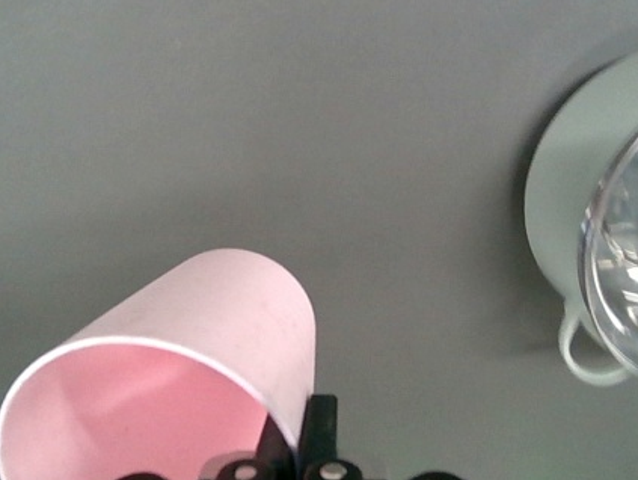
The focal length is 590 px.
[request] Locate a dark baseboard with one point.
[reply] I don't see the dark baseboard anywhere in the frame.
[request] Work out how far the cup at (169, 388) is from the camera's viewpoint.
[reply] 191 mm.
